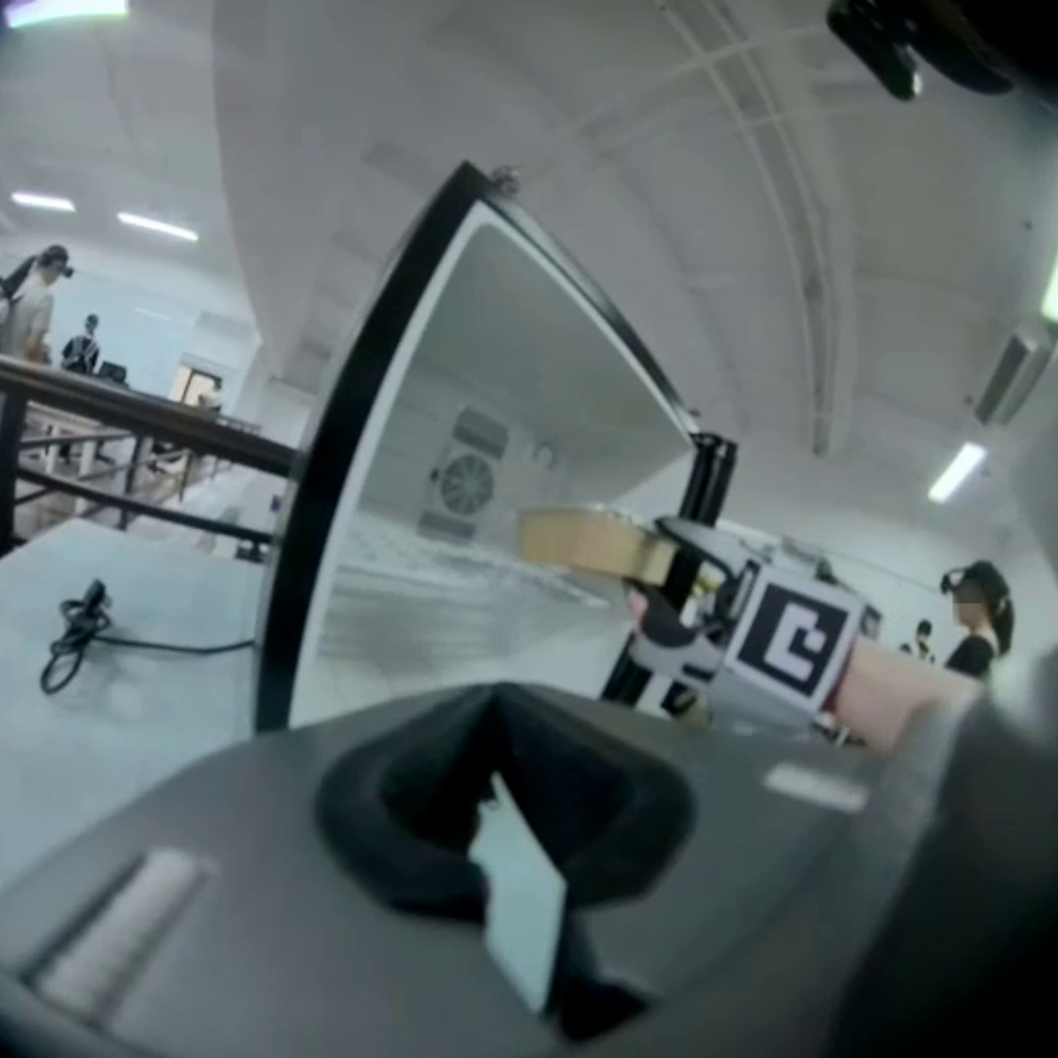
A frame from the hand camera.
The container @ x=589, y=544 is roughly 5 centimeters across.
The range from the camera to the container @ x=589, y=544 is 21 centimeters.
